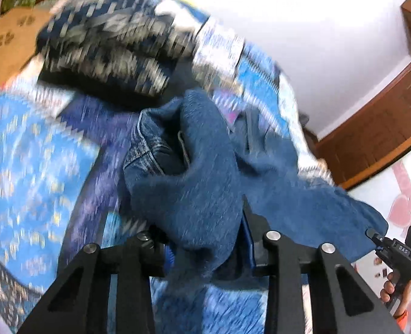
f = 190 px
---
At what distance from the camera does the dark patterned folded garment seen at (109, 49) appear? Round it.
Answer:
0.2 metres
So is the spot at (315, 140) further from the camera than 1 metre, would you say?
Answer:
Yes
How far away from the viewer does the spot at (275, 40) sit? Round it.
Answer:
1.1 metres
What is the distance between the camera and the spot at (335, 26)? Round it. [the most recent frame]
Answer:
0.9 metres
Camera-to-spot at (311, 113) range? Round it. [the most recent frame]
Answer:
1.8 metres
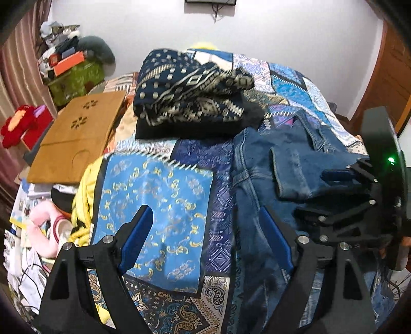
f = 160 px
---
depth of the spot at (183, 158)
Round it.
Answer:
0.3 metres
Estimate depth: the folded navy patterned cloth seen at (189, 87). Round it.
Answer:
0.2 metres
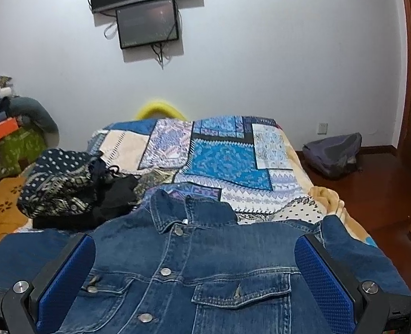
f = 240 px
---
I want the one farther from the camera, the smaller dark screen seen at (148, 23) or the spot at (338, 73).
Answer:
The spot at (338, 73)
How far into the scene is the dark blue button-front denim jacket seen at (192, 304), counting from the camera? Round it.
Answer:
0.3 metres
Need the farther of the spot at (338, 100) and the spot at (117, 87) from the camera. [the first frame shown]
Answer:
The spot at (338, 100)
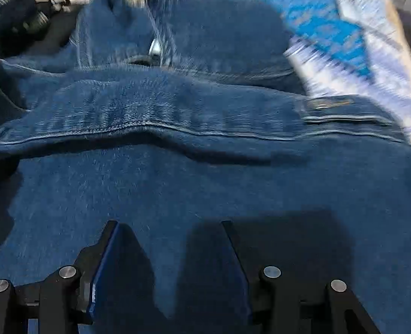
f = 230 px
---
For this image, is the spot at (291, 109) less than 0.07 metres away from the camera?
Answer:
No
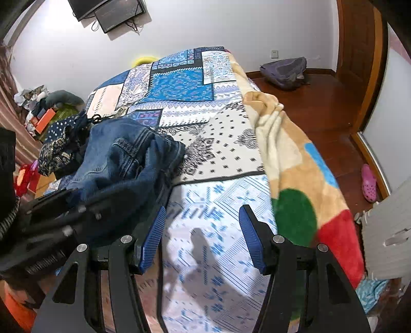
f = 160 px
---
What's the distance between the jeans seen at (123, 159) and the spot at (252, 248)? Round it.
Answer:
0.2 metres
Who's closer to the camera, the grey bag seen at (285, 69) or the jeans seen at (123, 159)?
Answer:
The jeans
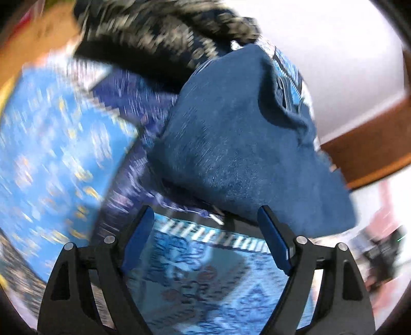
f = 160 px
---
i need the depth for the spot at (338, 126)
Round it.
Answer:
1.5 metres
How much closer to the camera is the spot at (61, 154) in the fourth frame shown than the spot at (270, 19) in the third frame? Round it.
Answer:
1.2 metres
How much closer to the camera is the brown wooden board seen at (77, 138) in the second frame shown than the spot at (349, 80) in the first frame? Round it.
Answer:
0.9 metres
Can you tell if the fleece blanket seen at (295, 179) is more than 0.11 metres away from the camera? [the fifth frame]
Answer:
Yes
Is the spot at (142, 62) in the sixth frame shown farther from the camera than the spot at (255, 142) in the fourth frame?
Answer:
Yes
